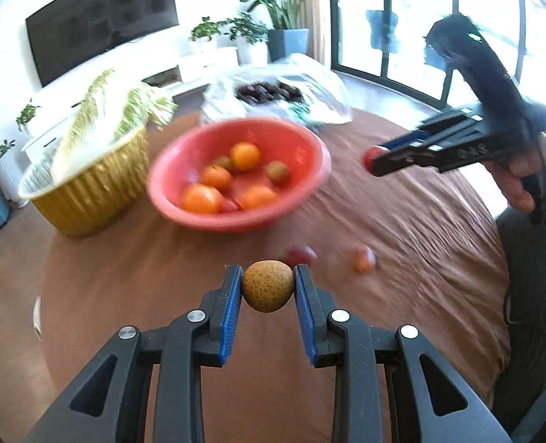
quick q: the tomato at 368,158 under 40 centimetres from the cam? yes
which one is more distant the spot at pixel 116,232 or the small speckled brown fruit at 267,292 spot at pixel 116,232
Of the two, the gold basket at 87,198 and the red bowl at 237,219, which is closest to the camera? red bowl
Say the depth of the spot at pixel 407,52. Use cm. 155.6
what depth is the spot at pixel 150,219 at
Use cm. 26.2
